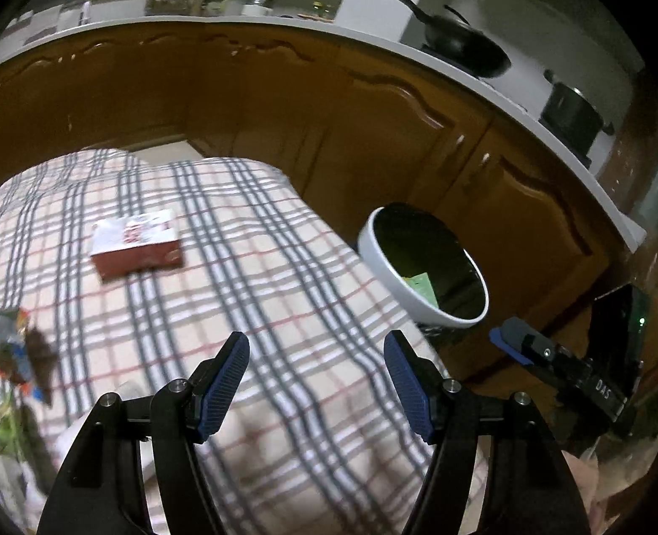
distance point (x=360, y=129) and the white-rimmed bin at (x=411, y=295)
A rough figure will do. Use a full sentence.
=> The distance from point (x=360, y=129) to the white-rimmed bin at (x=411, y=295) is 56 centimetres.
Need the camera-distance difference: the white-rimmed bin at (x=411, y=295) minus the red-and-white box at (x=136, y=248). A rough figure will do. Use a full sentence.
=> The depth of the white-rimmed bin at (x=411, y=295) minus the depth of the red-and-white box at (x=136, y=248) comes out to 7 centimetres.
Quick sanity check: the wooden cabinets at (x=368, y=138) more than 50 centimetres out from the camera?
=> yes
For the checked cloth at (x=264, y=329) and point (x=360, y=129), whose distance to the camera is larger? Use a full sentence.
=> Checking the checked cloth at (x=264, y=329) against point (x=360, y=129), the farther from the camera turns out to be point (x=360, y=129).
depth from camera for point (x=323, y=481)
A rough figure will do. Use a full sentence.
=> The distance from the camera to point (x=323, y=481) is 13 centimetres.
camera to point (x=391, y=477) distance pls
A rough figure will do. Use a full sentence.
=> The estimated depth of point (x=391, y=477) from the camera is 15 centimetres.
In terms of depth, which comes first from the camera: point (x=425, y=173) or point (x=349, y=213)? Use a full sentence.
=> Point (x=425, y=173) and point (x=349, y=213) differ in depth, and the closer of them is point (x=425, y=173).
